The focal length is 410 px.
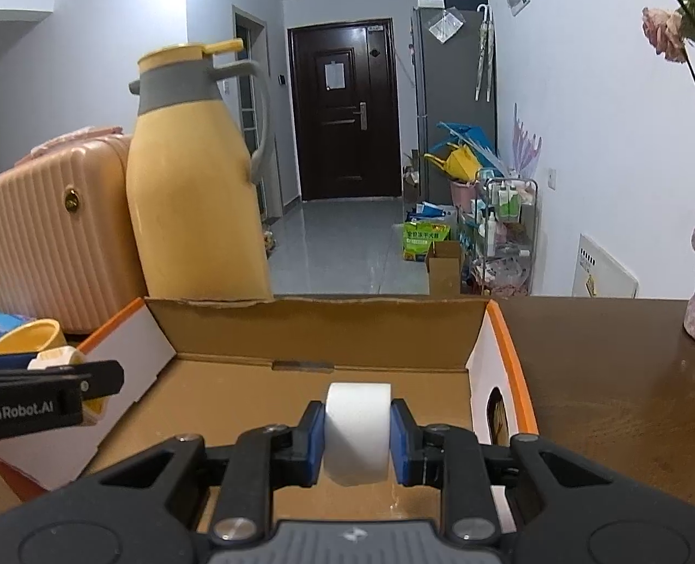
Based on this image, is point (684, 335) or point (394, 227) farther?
point (394, 227)

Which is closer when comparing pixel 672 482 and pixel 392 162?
pixel 672 482

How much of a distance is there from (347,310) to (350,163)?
4282 mm

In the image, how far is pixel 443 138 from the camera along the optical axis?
259.9 centimetres

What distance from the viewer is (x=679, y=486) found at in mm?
181

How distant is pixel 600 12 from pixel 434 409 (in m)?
1.285

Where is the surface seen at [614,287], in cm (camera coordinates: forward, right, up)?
(97.0, 75.1, 0.0)

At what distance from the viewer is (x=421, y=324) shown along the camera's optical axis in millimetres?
325

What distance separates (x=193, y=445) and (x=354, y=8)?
474.8 centimetres

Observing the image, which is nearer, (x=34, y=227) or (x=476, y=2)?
(x=34, y=227)

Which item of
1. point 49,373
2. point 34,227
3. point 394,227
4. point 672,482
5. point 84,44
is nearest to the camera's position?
point 49,373

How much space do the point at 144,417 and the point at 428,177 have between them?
109.76 inches

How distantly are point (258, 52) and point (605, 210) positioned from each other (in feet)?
11.972

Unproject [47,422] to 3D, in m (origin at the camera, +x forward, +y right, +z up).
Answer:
(0.116, -0.115, -0.050)

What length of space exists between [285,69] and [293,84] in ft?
0.667

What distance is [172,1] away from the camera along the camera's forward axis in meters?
2.060

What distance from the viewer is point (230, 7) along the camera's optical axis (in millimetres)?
2712

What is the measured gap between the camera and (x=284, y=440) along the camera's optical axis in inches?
3.78

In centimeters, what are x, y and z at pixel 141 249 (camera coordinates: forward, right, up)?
(38.6, -21.5, 3.7)

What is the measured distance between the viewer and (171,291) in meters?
0.387

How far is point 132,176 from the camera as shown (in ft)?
1.180

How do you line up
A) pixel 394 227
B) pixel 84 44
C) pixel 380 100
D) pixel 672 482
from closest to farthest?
pixel 672 482
pixel 84 44
pixel 394 227
pixel 380 100

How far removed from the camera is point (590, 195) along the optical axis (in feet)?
3.821
